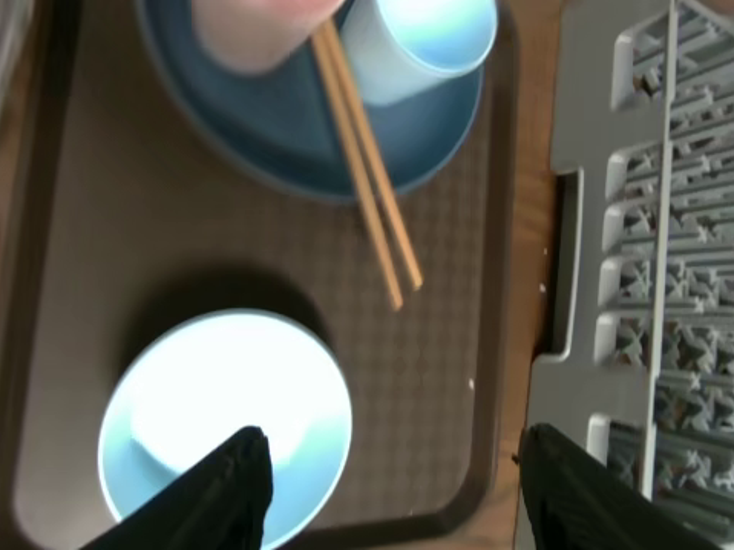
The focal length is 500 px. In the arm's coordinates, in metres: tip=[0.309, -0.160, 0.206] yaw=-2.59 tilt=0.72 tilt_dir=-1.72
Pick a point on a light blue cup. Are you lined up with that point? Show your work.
Light blue cup: pixel (239, 371)
Spot straight below the gripper: (208, 358)
Error right in the image ≈ 0.018 m
Error up in the image ≈ -0.009 m
Image right, in the arm's axes = (cos(yaw), sin(yaw)) = (cos(-2.59), sin(-2.59)) = (-0.852, -0.524)
Image up, in the arm's axes = (-sin(yaw), cos(yaw)) = (0.524, -0.852)
Move = error right × image right + error up × image up = 0.018 × (-0.852, -0.524) + (-0.009) × (0.524, -0.852) = (-0.020, -0.002) m
Target = tip + move = (0.309, -0.160) + (-0.020, -0.002) = (0.289, -0.162) m
Distance to move = √((-0.020)² + (-0.002)²) = 0.02010 m
Lined up (within 0.02 m)? 0.02010 ≥ 0.02, so no
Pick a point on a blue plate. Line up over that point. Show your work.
Blue plate: pixel (259, 115)
Spot straight below the gripper: (208, 358)
Error right in the image ≈ 0.026 m
Error up in the image ≈ 0.142 m
Image right, in the arm's axes = (cos(yaw), sin(yaw)) = (cos(-2.59), sin(-2.59)) = (-0.852, -0.524)
Image up, in the arm's axes = (-sin(yaw), cos(yaw)) = (0.524, -0.852)
Move = error right × image right + error up × image up = 0.026 × (-0.852, -0.524) + 0.142 × (0.524, -0.852) = (0.052, -0.135) m
Target = tip + move = (0.309, -0.160) + (0.052, -0.135) = (0.361, -0.295) m
Distance to move = √(0.052² + (-0.135)²) = 0.145 m
Lined up before the move (within 0.02 m)? 0.145 ≥ 0.02, so no
